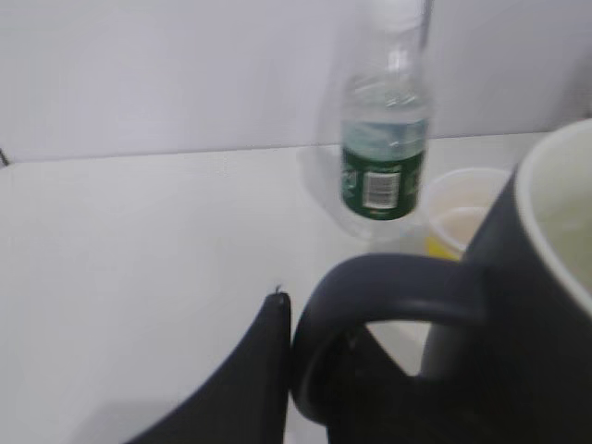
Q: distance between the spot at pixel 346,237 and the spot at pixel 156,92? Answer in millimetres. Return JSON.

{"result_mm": 206}

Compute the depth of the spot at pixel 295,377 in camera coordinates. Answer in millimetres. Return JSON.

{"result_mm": 97}

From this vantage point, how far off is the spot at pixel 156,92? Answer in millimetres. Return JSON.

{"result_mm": 394}

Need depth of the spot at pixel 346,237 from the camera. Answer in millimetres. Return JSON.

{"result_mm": 341}

